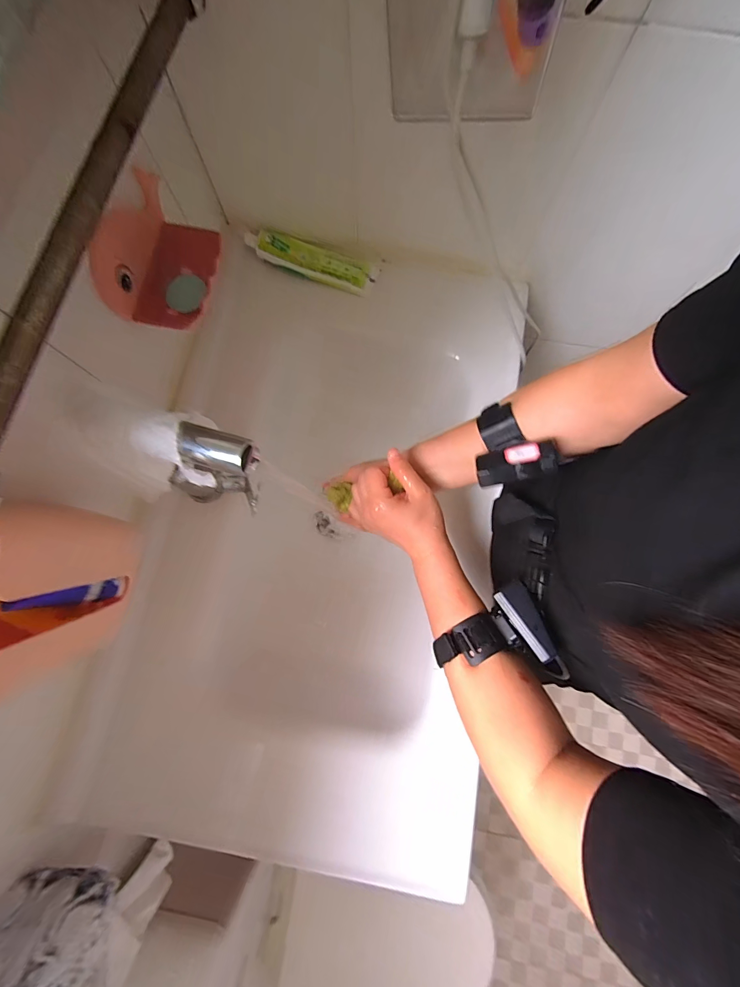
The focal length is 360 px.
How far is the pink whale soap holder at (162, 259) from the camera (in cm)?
40.0
